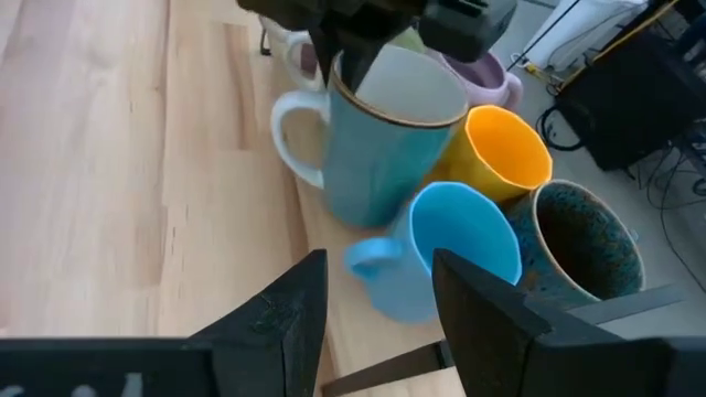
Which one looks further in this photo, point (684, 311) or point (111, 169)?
point (684, 311)

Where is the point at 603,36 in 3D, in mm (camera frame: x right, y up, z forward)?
(1662, 1072, 2315)

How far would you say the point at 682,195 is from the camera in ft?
7.47

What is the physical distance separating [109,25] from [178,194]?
230mm

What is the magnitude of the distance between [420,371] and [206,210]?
0.813 feet

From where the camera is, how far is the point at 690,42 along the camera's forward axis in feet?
6.31

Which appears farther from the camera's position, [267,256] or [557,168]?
[557,168]

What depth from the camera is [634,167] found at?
224.4 centimetres

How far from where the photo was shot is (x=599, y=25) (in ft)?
7.32

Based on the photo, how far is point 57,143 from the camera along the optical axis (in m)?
0.32

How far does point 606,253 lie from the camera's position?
285 mm

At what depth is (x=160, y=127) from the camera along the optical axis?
0.36 m

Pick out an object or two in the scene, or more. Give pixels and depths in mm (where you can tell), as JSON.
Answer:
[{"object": "white handle", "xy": [284, 133]}, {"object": "blue mug", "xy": [452, 248]}, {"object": "dark brown speckled mug", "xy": [584, 238], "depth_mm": 298}, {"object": "orange mug", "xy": [502, 149], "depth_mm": 340}, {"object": "purple mug", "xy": [484, 76], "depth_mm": 346}]

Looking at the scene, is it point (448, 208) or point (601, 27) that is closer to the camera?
point (448, 208)

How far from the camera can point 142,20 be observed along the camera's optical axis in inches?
16.50

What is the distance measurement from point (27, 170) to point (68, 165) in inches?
1.11

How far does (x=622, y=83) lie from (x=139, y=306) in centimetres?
236.9

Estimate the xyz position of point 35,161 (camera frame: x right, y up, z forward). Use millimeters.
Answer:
(-270, 33, 303)
